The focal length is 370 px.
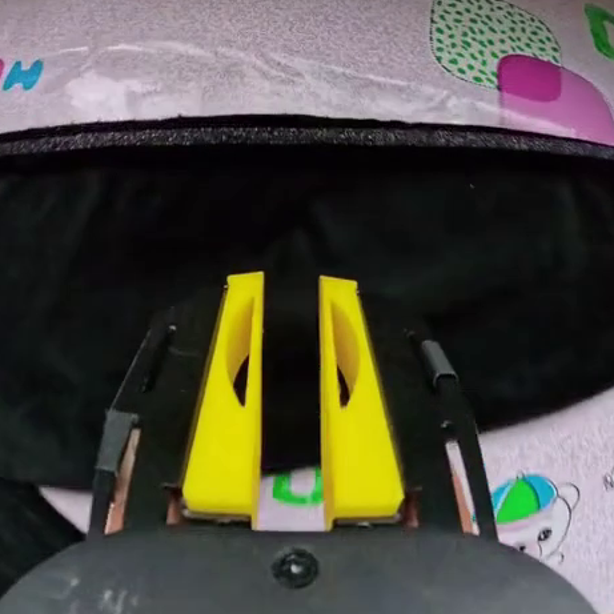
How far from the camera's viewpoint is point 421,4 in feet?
0.96

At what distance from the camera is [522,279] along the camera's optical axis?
9.56 inches

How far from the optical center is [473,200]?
0.829ft

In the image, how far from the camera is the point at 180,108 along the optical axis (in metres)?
0.28

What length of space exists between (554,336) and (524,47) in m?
0.30

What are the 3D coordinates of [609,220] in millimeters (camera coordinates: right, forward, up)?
(266, 259, 70)

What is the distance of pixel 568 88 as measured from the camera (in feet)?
0.97

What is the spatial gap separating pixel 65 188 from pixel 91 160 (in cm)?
3.2

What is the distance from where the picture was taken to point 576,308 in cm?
24.5

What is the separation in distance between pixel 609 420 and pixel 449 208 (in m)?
0.22

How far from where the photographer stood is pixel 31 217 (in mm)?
254

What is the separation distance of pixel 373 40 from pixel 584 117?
0.23 metres

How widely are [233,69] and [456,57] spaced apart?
212 millimetres

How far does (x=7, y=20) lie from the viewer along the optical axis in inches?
10.97

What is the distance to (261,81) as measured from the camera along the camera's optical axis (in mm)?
285

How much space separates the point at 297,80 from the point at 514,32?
25.4 cm

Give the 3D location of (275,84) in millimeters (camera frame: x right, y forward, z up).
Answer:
(-27, 285, 191)

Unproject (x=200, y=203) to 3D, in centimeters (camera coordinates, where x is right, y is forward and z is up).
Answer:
(-7.7, 25.7, 7.5)
